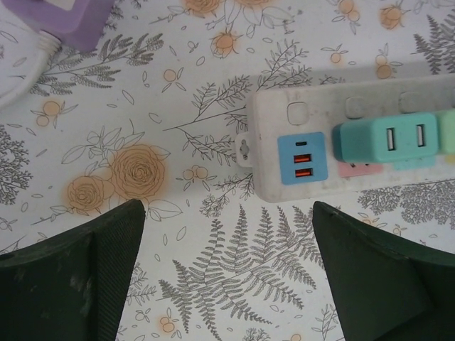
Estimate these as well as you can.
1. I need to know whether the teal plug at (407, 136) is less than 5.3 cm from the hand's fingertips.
nope
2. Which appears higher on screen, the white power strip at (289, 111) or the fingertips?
In the picture, the white power strip at (289, 111) appears higher than the fingertips.
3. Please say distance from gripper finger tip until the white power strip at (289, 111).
Looks like 3.4 in.
